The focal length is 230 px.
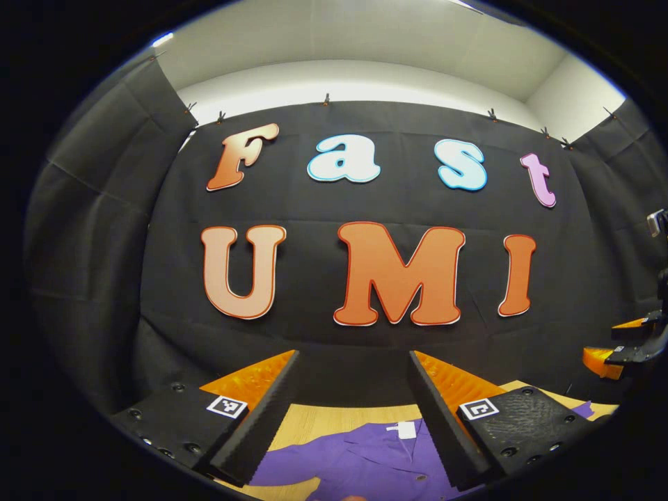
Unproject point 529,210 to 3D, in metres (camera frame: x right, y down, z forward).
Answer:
(0.703, -0.176, 0.566)

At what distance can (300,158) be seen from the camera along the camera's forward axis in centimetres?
75.7

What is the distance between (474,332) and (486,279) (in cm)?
20.1

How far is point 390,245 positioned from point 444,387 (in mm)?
561

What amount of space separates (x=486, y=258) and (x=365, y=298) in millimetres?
408

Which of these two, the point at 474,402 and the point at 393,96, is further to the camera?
the point at 393,96

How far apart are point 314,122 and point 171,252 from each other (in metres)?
0.84

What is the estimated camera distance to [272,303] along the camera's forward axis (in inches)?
25.86

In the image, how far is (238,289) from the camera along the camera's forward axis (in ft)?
2.24

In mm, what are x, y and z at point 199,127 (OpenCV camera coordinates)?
(-815, -818, 939)

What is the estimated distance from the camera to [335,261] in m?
0.65

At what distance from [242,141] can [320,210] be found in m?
0.57

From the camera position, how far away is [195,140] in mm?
903

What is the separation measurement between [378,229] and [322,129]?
0.54m

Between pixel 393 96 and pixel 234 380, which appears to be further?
pixel 393 96

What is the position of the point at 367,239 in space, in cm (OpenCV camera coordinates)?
(9.8, -3.6, 64.0)

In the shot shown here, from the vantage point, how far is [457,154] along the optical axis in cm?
65.0

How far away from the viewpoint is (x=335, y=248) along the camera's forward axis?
656 millimetres

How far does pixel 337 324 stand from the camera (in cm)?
62.8

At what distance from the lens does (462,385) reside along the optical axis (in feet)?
0.27

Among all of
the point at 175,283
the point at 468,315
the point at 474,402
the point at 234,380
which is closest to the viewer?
the point at 474,402

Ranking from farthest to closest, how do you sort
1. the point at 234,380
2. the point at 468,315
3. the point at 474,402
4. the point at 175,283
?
the point at 175,283
the point at 468,315
the point at 234,380
the point at 474,402
